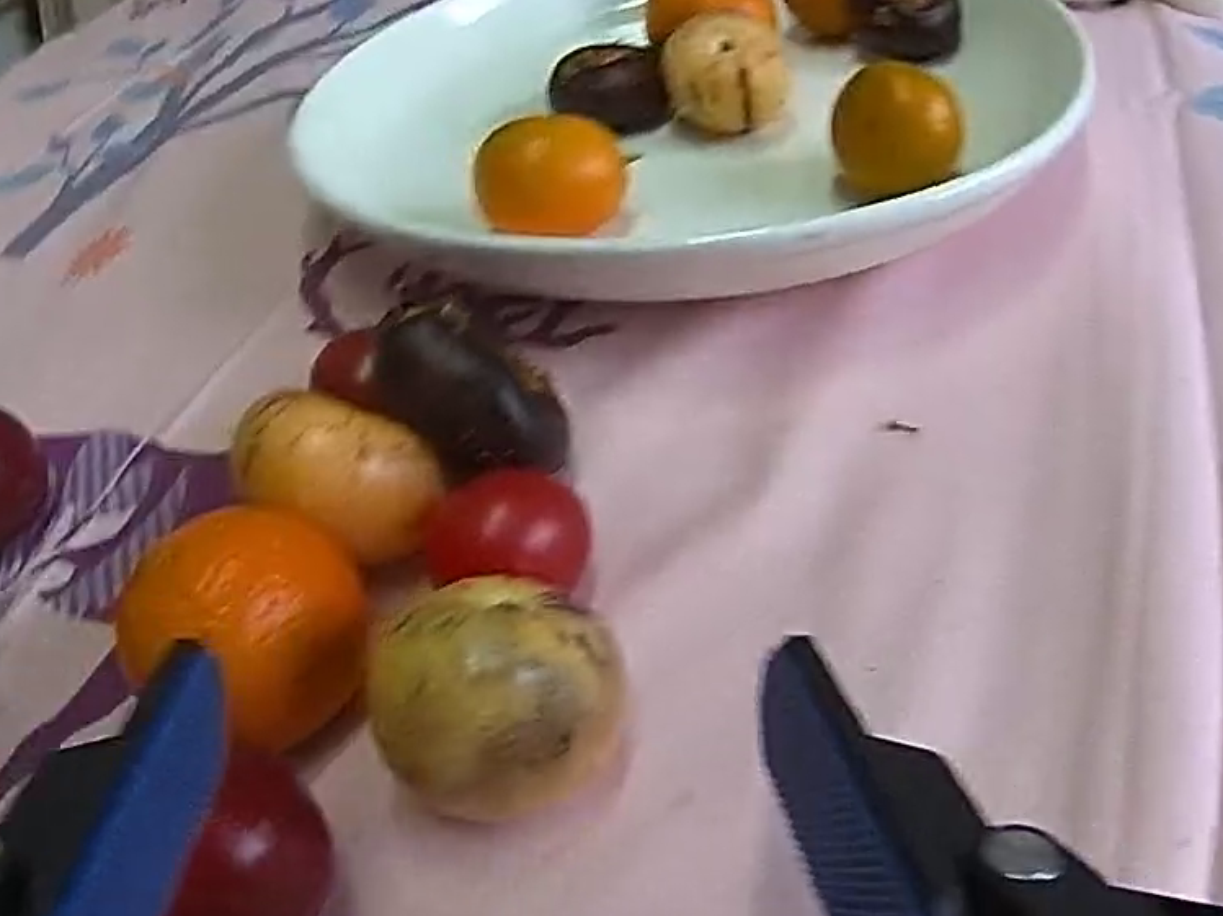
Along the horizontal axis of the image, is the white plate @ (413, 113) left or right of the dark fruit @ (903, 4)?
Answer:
Left
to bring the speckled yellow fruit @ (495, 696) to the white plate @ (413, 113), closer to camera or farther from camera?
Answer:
Farther
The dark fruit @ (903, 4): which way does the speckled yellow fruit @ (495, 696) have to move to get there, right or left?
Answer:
Right
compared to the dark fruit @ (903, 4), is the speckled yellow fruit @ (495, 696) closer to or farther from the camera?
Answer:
Closer
